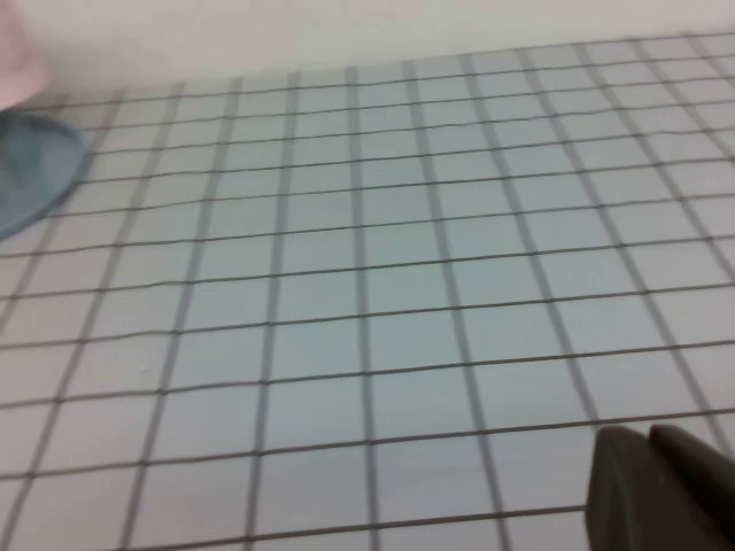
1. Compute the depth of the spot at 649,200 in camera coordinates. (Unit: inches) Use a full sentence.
From where the picture was taken, the spot at 649,200 is about 15.2 in away.
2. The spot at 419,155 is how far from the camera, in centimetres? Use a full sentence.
The distance between the lens and the spot at 419,155 is 43.0 cm.
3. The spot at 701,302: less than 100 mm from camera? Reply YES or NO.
NO
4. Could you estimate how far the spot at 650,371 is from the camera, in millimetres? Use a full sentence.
The distance between the lens and the spot at 650,371 is 293 mm.
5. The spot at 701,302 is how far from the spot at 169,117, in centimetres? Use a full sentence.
A straight line from the spot at 169,117 to the spot at 701,302 would be 34.7 cm long.
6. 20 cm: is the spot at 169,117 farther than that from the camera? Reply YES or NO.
YES
